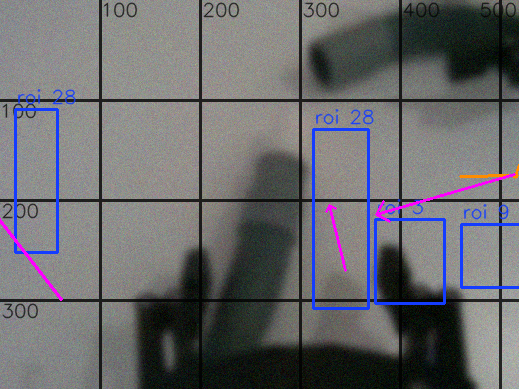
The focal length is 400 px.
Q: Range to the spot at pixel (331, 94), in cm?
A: 20.7cm
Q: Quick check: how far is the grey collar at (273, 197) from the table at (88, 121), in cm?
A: 9.3cm
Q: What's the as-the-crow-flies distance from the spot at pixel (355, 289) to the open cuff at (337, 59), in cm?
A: 11.3cm
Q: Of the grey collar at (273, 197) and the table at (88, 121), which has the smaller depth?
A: the grey collar
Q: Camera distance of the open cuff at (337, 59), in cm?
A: 19.8cm
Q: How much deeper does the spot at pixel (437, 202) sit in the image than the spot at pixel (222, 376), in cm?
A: 9.1cm
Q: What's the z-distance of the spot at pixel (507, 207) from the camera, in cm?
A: 18.3cm
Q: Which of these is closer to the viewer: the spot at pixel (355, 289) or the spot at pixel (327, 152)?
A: the spot at pixel (355, 289)
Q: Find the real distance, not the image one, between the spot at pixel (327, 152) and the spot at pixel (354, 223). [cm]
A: 3.7cm
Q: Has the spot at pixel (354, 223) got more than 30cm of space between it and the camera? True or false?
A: false
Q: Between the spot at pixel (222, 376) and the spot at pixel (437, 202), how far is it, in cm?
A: 13.4cm
